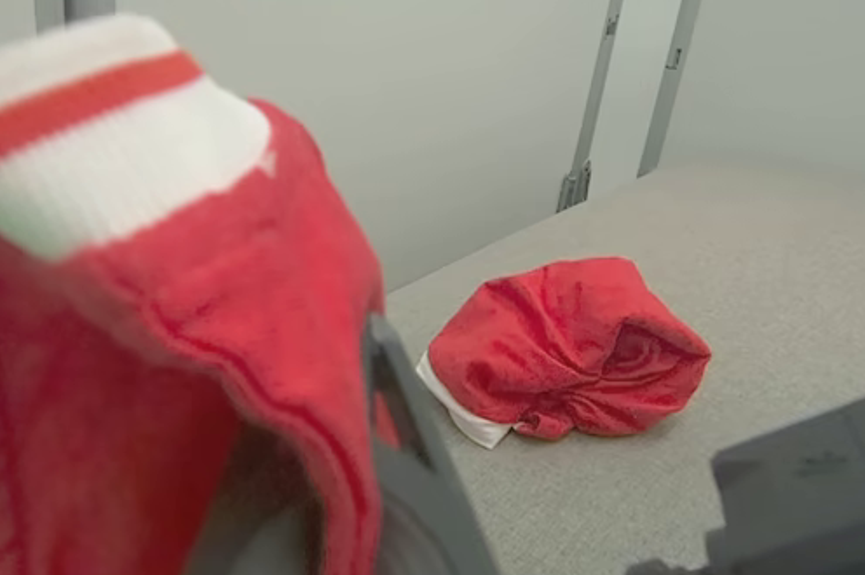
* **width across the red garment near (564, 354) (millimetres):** 121
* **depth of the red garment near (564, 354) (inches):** 20.5
